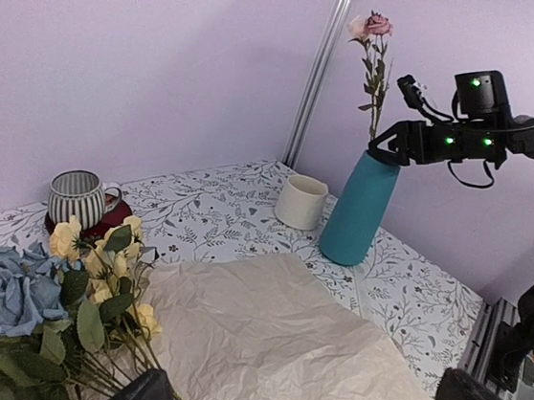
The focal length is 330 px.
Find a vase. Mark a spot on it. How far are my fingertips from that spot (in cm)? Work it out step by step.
Where the fingertips would meet: at (304, 390), depth ≈ 9.4 cm
Vase: at (356, 217), depth ≈ 57.0 cm
Forward = object depth − fingertip depth = 57.0 − 9.4 = 47.6 cm
Right of the fingertips ≈ 9.3 cm
Down from the fingertips ≈ -6.5 cm
Total distance = √(forward² + right² + down²) = √(47.6² + 9.3² + (-6.5)²) = 48.9 cm
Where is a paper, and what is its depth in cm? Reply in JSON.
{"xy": [307, 377], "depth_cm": 37.0}
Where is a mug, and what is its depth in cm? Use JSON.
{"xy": [77, 195], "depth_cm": 40.3}
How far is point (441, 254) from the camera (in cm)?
79.6
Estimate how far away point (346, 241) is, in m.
0.594
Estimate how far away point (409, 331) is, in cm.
51.8
